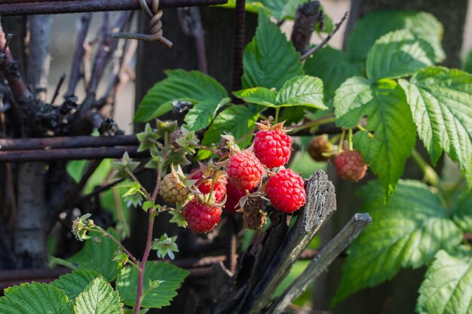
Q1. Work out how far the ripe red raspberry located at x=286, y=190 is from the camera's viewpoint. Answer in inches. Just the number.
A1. 16.6

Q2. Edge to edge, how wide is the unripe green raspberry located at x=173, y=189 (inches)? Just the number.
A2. 0.5

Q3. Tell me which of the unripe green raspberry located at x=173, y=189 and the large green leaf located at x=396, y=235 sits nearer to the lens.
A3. unripe green raspberry

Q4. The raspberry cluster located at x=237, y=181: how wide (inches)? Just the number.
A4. 2.3

